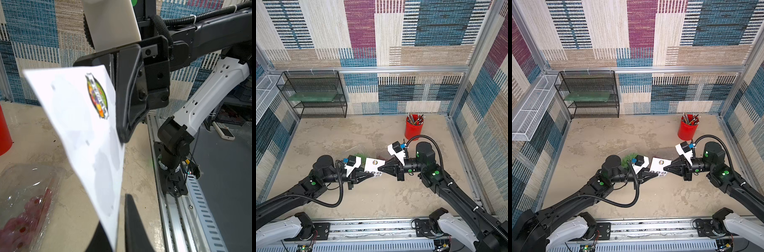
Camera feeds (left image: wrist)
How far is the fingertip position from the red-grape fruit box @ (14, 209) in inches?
roughly 13.5 inches
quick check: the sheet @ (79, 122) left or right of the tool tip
left
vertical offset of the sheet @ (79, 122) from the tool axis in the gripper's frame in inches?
up 2.5 inches
